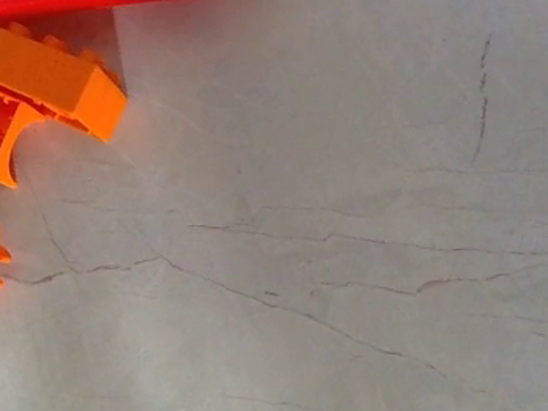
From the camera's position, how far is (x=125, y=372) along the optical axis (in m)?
0.217

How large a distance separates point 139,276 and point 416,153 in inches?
4.20

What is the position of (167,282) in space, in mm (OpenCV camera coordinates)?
(-39, 28, 222)

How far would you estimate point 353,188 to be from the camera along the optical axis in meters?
0.222

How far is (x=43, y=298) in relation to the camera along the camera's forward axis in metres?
0.226

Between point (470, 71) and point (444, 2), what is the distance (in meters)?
0.027

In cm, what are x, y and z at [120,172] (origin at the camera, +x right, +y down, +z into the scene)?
(-5.9, -1.3, 23.3)

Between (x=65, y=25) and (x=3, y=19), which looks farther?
(x=65, y=25)

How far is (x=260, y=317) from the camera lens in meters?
0.216

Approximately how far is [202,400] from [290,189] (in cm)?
8.1

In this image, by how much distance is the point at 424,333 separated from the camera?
0.209 metres

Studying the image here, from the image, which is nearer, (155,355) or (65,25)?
(155,355)

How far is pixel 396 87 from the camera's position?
0.748 ft

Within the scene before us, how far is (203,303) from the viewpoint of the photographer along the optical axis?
219mm

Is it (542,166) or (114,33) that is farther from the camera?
(114,33)

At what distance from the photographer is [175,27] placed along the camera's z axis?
243mm

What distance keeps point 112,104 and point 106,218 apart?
0.042m

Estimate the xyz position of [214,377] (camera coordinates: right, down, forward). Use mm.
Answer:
(-21, 60, 213)

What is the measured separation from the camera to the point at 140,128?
0.236 m

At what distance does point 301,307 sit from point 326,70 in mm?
86

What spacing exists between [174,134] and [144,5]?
5.5cm
